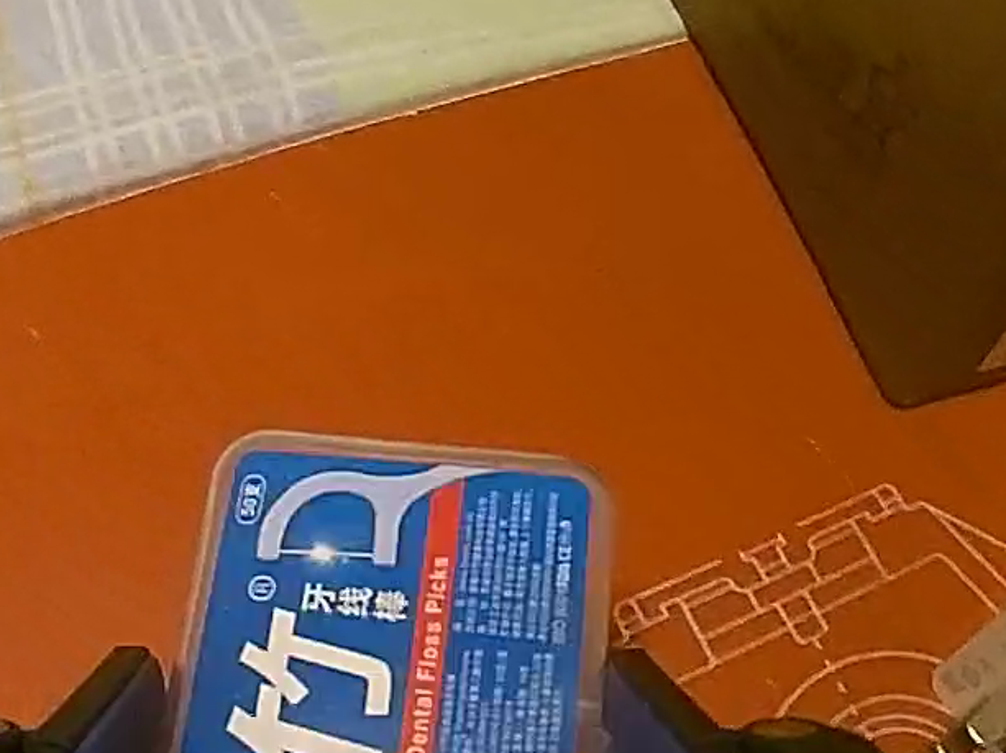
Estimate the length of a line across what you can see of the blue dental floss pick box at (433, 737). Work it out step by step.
Actual size ≈ 4.8 cm
Opposite edges: (176, 715), (581, 750)
Size in pixels = √((581 − 176)² + (750 − 715)²) = 407 px
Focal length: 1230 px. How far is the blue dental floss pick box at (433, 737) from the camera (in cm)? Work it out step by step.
Distance from the camera = focal length × actual size ÷ size in pixels = 1230 × 4.8 ÷ 407 = 14.5 cm
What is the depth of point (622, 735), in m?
0.131
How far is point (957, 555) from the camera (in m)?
0.229
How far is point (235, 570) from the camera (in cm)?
14.9
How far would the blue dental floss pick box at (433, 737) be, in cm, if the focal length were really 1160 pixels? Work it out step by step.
Distance from the camera = focal length × actual size ÷ size in pixels = 1160 × 4.8 ÷ 407 = 13.7 cm
